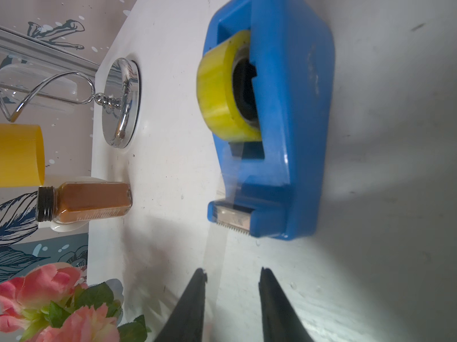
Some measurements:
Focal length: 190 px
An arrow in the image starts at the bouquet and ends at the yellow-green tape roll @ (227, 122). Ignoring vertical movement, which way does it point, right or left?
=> Right
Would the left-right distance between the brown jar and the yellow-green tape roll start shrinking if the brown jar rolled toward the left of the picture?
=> No
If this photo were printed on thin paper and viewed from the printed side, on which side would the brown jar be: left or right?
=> Left
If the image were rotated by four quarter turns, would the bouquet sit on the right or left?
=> Left
